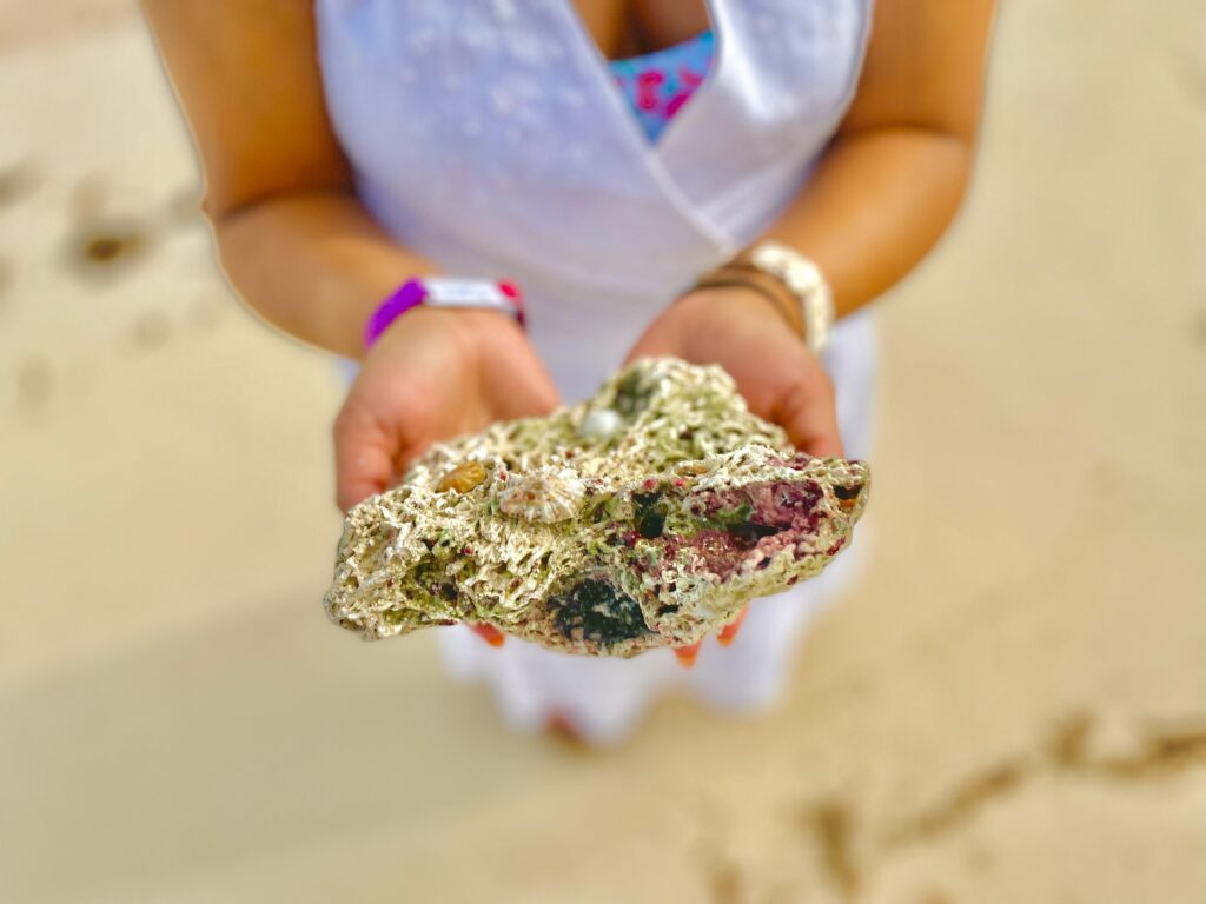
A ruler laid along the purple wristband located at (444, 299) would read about 6.2 centimetres.
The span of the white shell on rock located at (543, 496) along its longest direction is 3.0 centimetres.
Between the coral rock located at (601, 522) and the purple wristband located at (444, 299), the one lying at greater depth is the purple wristband.
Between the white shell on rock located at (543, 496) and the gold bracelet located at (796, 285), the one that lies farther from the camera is the gold bracelet.
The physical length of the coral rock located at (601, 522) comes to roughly 18.6 centimetres.
